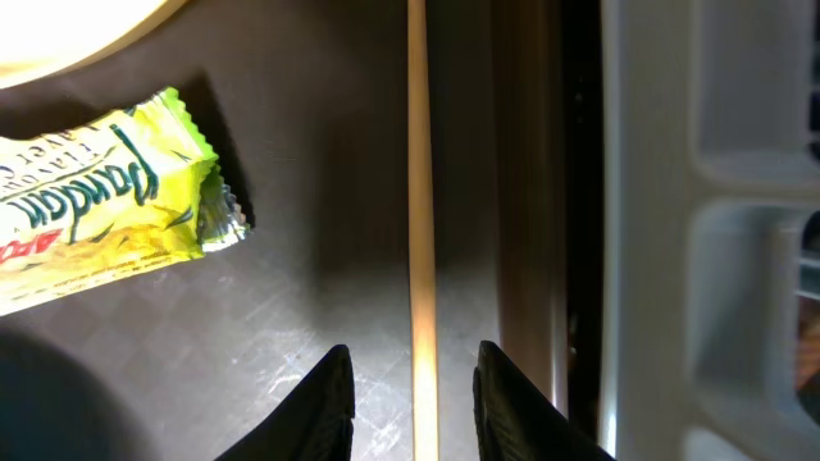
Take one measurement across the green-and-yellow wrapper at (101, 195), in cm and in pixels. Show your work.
Physical size ~ 3.8 cm
Edges: (81, 126), (125, 276)
Size in the image = sqrt((125 - 81)**2 + (276 - 126)**2) = 156 px
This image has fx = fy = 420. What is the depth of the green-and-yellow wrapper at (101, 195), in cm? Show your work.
Depth = focal length * physical size / size in the image = 420 * 3.8 / 156 = 10.2 cm
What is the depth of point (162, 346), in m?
0.12
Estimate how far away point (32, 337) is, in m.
0.12
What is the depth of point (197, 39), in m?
0.12
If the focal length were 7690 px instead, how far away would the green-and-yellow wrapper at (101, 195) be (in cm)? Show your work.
Depth = focal length * physical size / size in the image = 7690 * 3.8 / 156 = 187.3 cm
